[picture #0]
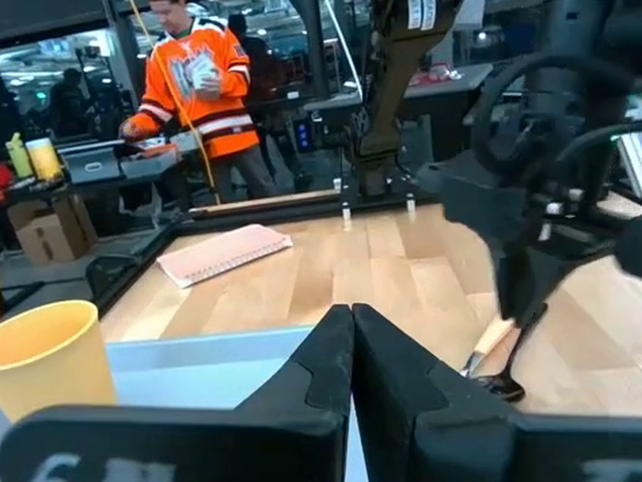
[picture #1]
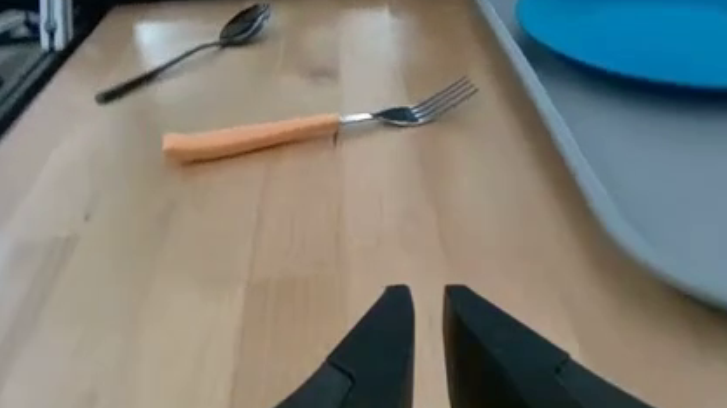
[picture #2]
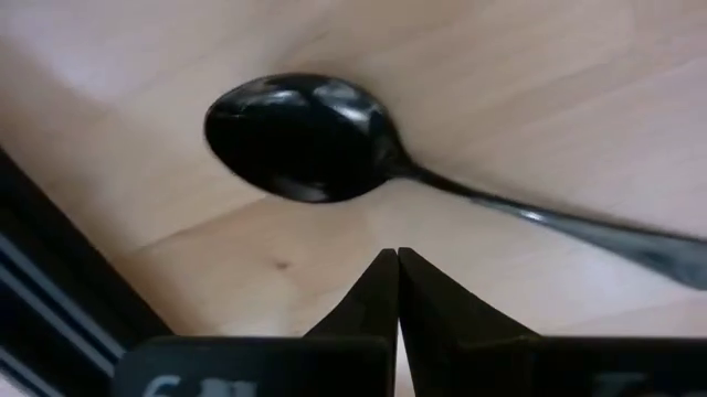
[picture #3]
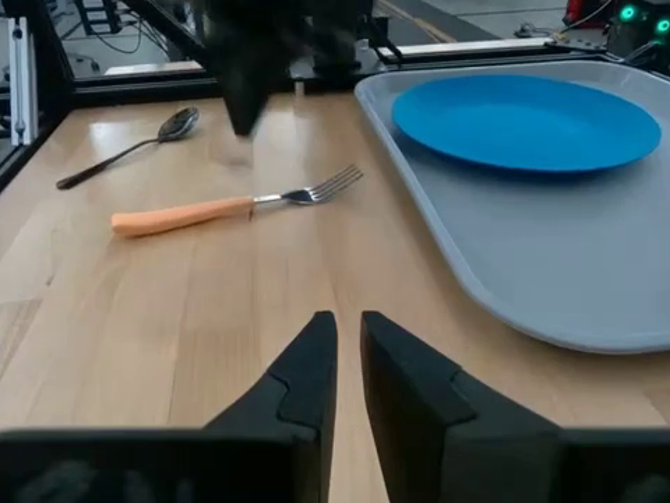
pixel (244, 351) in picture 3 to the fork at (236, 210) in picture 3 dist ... 14 centimetres
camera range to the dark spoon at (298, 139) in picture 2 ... 11 centimetres
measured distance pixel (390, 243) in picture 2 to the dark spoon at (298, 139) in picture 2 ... 6 centimetres
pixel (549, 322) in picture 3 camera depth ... 27 centimetres
